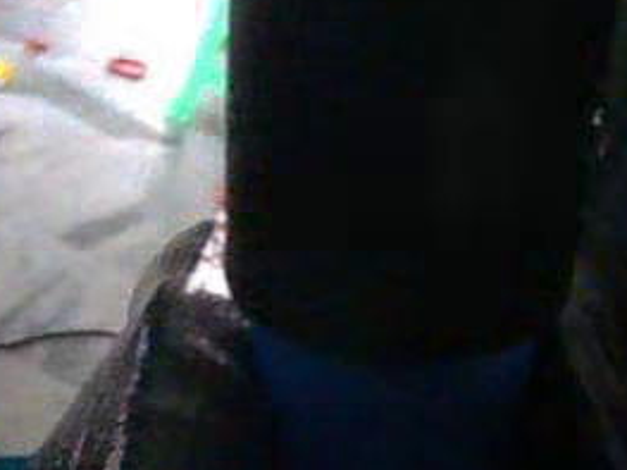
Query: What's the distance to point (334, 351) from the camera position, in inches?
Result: Approximately 2.5in.
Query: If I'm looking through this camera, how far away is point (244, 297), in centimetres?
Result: Depth: 6.7cm.
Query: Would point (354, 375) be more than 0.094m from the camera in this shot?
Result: Nope
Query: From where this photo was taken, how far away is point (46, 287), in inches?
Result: About 49.2in from the camera.
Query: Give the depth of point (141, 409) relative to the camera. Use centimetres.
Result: Close to 6.4cm.
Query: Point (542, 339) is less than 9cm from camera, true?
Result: Yep
